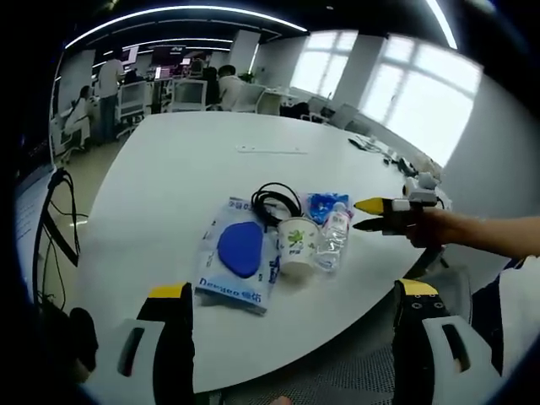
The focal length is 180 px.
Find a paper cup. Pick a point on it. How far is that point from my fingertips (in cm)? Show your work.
Where the fingertips would meet: at (284, 277), depth ≈ 12.4 cm
Paper cup: at (299, 232), depth ≈ 28.2 cm
Forward = object depth − fingertip depth = 28.2 − 12.4 = 15.8 cm
Right of the fingertips ≈ 2.0 cm
Down from the fingertips ≈ -1.3 cm
Distance = √(forward² + right² + down²) = √(15.8² + 2.0² + (-1.3)²) = 16.0 cm
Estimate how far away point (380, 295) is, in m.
0.293
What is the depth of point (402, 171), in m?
1.109
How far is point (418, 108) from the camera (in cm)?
173.0
